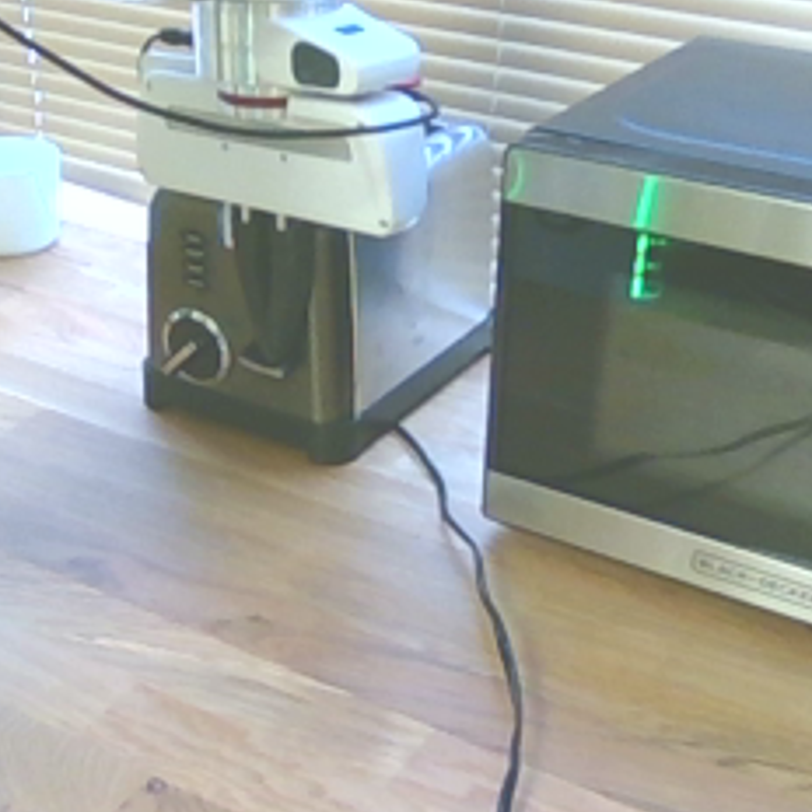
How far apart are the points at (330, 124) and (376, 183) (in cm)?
4.2
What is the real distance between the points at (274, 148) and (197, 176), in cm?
6.7
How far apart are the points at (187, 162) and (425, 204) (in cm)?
16.1
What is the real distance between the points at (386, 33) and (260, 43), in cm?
7.0
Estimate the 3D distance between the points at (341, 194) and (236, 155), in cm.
7.9
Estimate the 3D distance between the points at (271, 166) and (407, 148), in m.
0.091
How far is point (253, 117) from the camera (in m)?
0.802
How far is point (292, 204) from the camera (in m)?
0.804
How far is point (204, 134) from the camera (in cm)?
82.7
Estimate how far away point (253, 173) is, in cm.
81.4
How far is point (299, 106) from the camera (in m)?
0.761
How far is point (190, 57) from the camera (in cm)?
83.1
